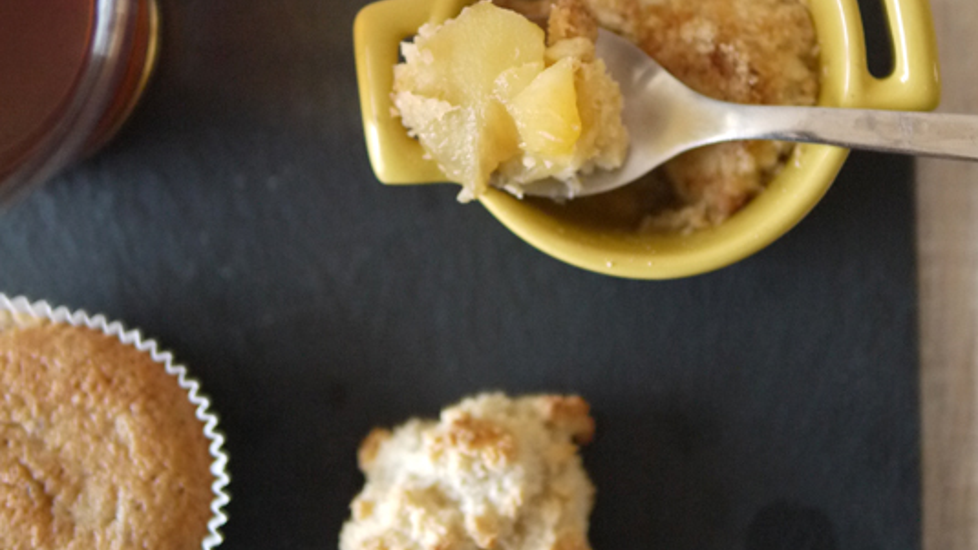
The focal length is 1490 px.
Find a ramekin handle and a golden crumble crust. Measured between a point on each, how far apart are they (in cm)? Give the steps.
Ramekin handle: pixel (379, 86), depth ≈ 27.4 cm
Golden crumble crust: pixel (690, 37), depth ≈ 28.4 cm
Gap in the image plane ≈ 5.9 cm
Depth gap = 28.4 − 27.4 = 1.0 cm
Straight-line distance = √(gap in the image plane² + depth gap²) = √(5.9² + 1.0²) = 6.0 cm
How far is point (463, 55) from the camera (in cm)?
26.4
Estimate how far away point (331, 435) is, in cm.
31.6
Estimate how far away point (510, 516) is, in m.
0.30
